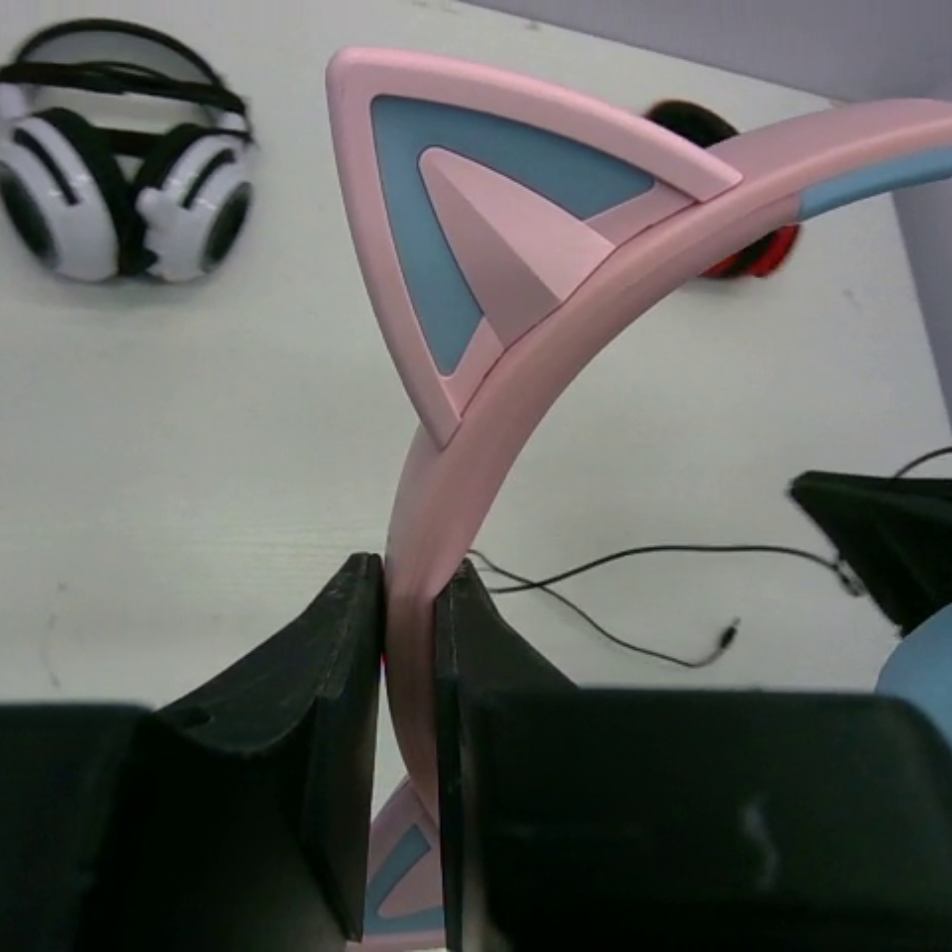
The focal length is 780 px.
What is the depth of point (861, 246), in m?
0.816
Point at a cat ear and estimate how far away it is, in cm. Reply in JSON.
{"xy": [494, 183], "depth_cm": 9.4}
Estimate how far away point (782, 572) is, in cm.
66.2
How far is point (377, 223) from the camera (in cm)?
9.7
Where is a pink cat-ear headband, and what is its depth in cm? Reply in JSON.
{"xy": [524, 217], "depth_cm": 9.5}
